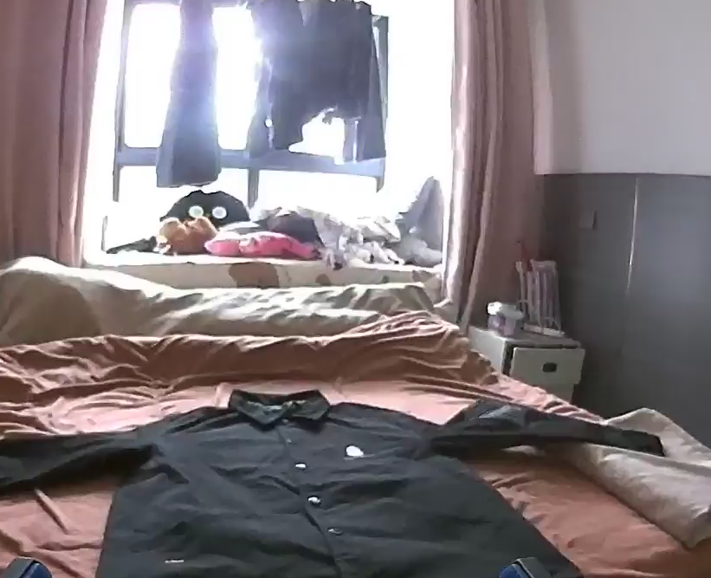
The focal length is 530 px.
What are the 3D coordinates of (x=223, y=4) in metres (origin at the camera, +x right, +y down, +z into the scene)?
(-0.519, -1.308, 2.104)

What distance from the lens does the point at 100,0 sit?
1.456m

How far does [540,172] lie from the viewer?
2.311 m

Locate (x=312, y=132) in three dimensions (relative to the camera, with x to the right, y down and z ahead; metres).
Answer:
(-0.175, -0.719, 2.350)

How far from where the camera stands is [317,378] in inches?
47.18

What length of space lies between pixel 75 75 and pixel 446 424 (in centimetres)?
149.3

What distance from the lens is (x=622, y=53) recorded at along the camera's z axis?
73.70 inches

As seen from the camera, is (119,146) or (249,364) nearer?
(249,364)

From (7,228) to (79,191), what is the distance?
0.842ft

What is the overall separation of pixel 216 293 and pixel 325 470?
946 mm

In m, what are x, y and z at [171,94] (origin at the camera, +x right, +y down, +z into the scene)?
(-0.708, -0.827, 1.986)

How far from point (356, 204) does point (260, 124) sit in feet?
1.888

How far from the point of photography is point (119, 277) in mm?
1427

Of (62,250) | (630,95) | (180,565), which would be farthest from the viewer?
(630,95)

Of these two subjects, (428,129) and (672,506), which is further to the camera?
(428,129)

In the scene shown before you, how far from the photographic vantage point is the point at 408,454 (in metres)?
0.787

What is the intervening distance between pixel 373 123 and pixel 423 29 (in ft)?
2.053

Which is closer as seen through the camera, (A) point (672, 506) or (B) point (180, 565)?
(B) point (180, 565)

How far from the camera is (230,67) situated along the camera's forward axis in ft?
7.083

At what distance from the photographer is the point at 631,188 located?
6.054 feet

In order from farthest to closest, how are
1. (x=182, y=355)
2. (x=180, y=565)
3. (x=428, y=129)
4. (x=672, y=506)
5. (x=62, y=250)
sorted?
(x=428, y=129), (x=62, y=250), (x=182, y=355), (x=672, y=506), (x=180, y=565)

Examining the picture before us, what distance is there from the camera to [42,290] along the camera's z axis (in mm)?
1232

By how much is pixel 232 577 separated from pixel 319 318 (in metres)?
1.051
